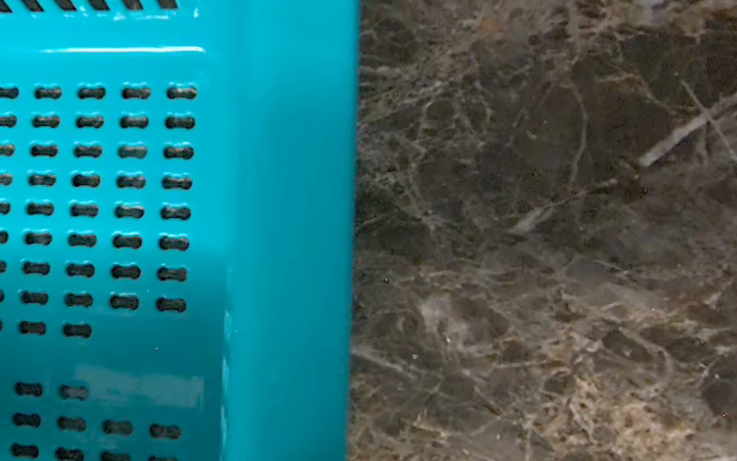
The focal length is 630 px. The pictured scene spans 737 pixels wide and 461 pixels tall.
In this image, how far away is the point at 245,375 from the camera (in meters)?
0.085

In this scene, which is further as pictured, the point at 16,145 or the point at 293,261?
the point at 16,145

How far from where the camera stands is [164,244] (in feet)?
0.634

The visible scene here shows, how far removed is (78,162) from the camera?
191 millimetres

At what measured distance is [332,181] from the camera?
0.292 feet

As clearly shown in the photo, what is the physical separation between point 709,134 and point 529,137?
0.160ft

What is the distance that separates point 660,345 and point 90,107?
0.183m

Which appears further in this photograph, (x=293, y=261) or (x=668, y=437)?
(x=668, y=437)

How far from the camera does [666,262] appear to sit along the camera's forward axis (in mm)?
196

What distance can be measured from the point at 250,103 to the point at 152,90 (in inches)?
4.68

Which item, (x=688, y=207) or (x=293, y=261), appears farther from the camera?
(x=688, y=207)

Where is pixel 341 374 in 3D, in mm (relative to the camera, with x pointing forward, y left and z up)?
(86, 4, -18)

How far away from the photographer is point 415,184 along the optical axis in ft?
0.646

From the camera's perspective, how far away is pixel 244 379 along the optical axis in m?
0.085

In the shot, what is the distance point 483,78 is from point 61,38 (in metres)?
0.133

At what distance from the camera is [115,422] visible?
18.8 centimetres

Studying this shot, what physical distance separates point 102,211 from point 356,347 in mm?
89

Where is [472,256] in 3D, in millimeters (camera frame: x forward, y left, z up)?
(196, -29, -7)

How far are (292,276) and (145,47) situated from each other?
136mm

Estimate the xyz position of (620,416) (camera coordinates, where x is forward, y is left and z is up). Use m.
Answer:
(0.193, -0.069, -0.049)

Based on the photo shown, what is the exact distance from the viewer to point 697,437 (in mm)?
192
